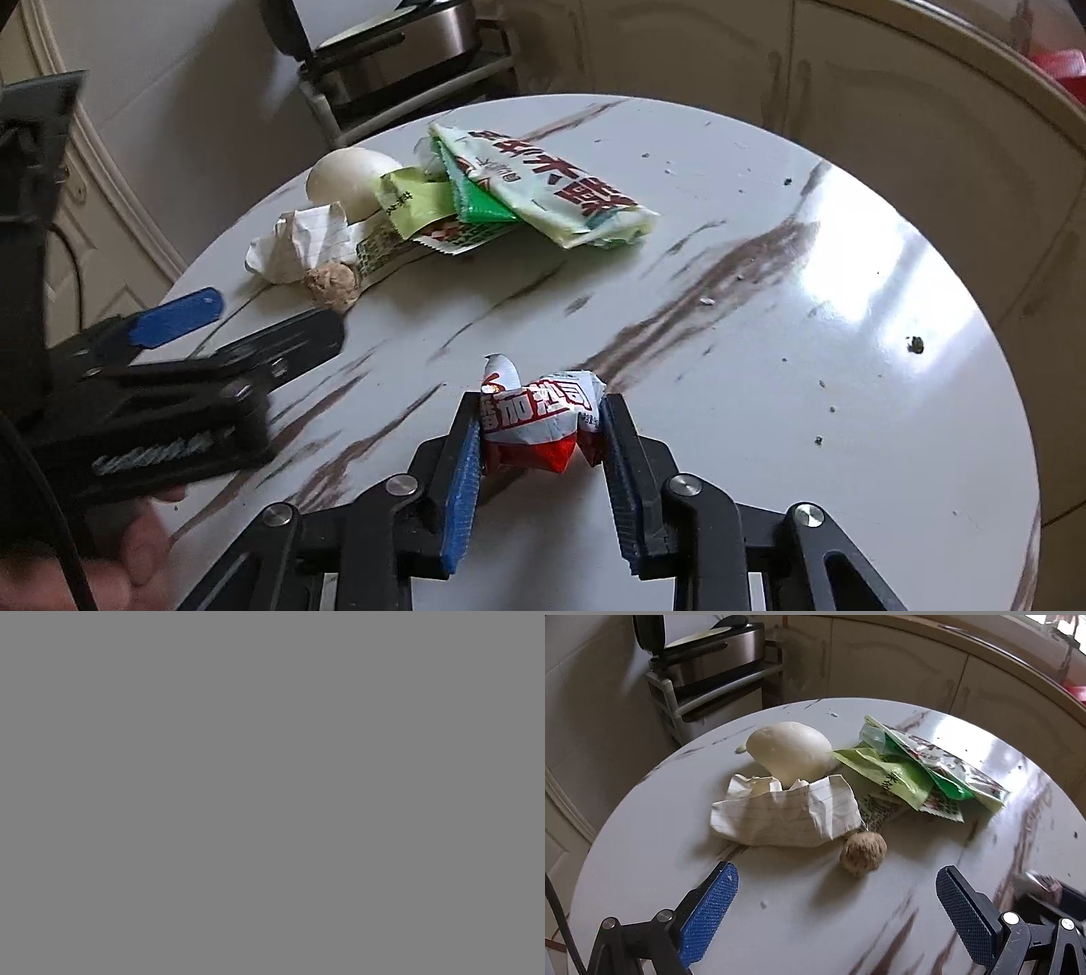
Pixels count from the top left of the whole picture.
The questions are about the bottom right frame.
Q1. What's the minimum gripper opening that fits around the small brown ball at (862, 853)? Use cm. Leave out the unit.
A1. 2.5

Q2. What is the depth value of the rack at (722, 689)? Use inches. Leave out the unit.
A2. 23.7

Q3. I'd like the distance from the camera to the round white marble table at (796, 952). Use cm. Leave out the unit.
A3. 11.5

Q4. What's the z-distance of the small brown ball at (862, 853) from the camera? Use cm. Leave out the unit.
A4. 13.4

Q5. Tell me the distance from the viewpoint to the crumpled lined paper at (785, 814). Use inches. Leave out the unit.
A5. 5.8

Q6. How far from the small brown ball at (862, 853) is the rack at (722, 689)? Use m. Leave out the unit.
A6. 0.671

